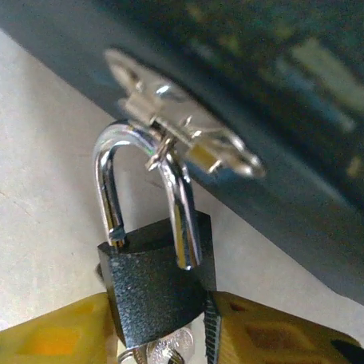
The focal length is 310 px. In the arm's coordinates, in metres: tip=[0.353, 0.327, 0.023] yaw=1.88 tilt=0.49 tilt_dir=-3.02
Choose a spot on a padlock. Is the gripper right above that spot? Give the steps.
Padlock: at (149, 283)
Going straight down, the gripper lands at: (162, 310)
Error right in the picture ≈ -0.005 m
Error up in the picture ≈ 0.012 m
Picture right, in the arm's axes = (cos(yaw), sin(yaw)) = (cos(1.88), sin(1.88)) = (-0.304, 0.953)
Picture up, in the arm's axes = (-sin(yaw), cos(yaw)) = (-0.953, -0.304)
Move = error right × picture right + error up × picture up = -0.005 × (-0.304, 0.953) + 0.012 × (-0.953, -0.304) = (-0.010, -0.008) m
New position = tip + move = (0.353, 0.327) + (-0.010, -0.008) = (0.343, 0.319) m
Distance to move = √((-0.010)² + (-0.008)²) = 0.013 m
Lined up (within 0.02 m)? 0.013 < 0.02, so yes
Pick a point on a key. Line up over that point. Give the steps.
Key: at (169, 353)
Going straight down, the gripper lands at: (162, 310)
Error right in the picture ≈ 0.001 m
Error up in the picture ≈ -0.011 m
Picture right, in the arm's axes = (cos(yaw), sin(yaw)) = (cos(1.88), sin(1.88)) = (-0.304, 0.953)
Picture up, in the arm's axes = (-sin(yaw), cos(yaw)) = (-0.953, -0.304)
Move = error right × picture right + error up × picture up = 0.001 × (-0.304, 0.953) + (-0.011) × (-0.953, -0.304) = (0.010, 0.004) m
New position = tip + move = (0.353, 0.327) + (0.010, 0.004) = (0.363, 0.331) m
Distance to move = √(0.010² + 0.004²) = 0.011 m
Already lined up (within 0.02 m)? 0.011 < 0.02, so yes
